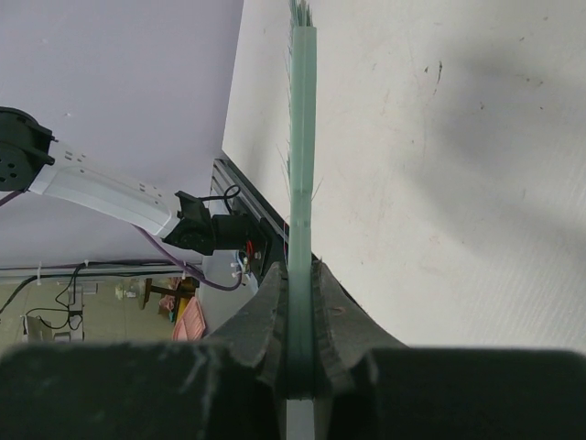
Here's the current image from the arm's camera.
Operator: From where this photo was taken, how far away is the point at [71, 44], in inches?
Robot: 29.9 in
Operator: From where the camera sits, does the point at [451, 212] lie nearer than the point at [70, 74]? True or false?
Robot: True
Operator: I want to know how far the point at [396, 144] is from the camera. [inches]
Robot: 14.3 in
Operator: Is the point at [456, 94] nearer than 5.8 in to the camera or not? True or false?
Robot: False
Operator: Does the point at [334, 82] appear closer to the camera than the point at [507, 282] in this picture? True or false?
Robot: False
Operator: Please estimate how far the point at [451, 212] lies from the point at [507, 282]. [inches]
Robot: 2.7 in
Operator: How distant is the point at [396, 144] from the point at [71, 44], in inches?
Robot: 27.7 in
